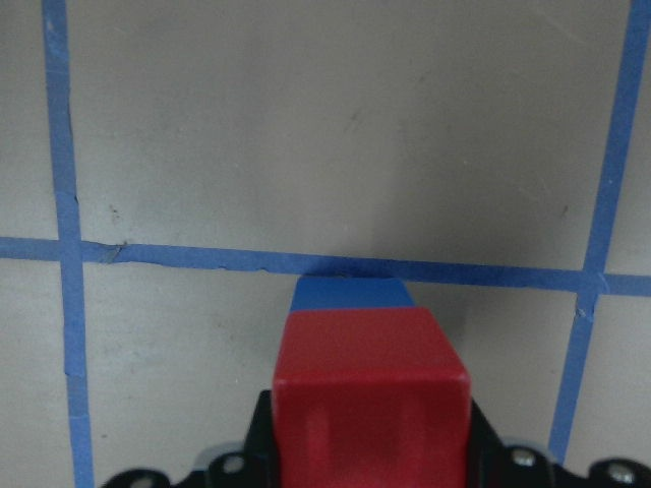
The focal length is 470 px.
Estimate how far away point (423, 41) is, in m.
0.193
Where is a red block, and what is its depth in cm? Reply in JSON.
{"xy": [371, 390], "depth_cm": 12.1}
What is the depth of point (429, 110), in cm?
19.9
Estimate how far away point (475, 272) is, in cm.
21.6
